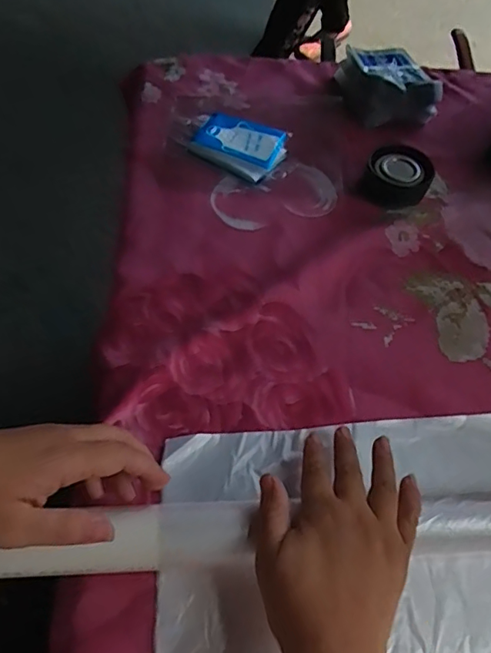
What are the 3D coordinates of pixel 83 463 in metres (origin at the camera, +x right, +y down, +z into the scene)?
(-0.092, 0.078, 0.296)

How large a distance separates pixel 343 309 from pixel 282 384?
94 mm

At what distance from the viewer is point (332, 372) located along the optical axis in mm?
433

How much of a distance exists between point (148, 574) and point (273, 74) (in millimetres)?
566

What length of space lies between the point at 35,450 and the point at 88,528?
0.05m

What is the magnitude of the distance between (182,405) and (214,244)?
0.17 metres

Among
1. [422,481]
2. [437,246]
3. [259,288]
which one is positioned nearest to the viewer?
[422,481]

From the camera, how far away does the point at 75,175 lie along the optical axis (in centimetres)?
157.0

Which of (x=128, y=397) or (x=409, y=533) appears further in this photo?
(x=128, y=397)

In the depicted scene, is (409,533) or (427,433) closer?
(409,533)

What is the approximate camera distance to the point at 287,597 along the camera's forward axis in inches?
11.09

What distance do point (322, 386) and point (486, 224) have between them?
259 millimetres

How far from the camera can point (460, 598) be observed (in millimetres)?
346

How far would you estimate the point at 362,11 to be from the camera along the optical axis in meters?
1.77

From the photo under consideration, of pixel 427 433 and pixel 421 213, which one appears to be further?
pixel 421 213

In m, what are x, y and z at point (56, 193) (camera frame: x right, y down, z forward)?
(-0.587, -0.415, 1.618)

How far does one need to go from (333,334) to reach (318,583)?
0.717 feet

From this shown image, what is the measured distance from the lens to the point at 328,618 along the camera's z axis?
269 millimetres

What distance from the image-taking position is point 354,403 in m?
0.42

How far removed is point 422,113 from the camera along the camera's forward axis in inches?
23.55

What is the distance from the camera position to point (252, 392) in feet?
1.38

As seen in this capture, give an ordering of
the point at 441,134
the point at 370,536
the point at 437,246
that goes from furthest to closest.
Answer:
the point at 441,134 → the point at 437,246 → the point at 370,536

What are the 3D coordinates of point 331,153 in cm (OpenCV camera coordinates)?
(9.3, -18.7, 56.2)
